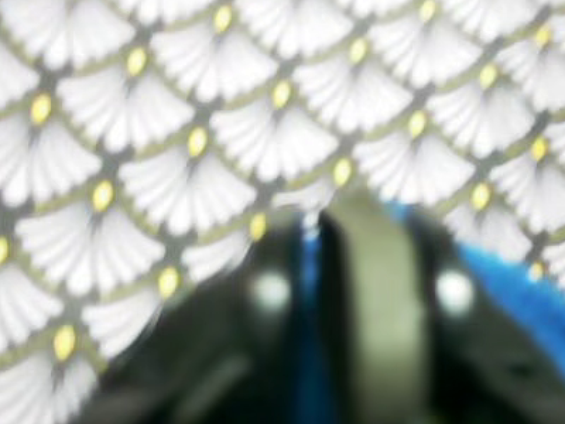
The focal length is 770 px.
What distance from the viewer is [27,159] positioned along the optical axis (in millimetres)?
190

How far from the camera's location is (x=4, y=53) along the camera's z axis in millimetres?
201

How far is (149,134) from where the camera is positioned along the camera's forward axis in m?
0.199

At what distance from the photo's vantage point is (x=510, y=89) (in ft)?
0.739

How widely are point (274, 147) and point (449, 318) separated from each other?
116 millimetres

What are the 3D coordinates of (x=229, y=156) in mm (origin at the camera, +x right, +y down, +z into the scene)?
(-13, -14, 200)

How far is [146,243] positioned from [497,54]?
0.118 meters

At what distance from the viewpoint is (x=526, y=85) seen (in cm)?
22.7

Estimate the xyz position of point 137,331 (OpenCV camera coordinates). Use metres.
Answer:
(-0.033, 0.028, 0.176)

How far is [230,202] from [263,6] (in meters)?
0.061

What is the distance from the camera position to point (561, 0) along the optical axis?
24.4 cm

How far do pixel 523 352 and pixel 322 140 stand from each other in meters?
0.126

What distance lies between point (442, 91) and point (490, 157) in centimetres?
2.4

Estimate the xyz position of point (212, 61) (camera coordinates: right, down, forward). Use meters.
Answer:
(-0.018, -0.039, 0.211)

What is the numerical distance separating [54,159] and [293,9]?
0.079 metres

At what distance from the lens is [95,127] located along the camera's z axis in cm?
19.7

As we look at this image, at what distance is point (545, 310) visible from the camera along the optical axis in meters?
0.194

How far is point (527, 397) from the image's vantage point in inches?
3.05
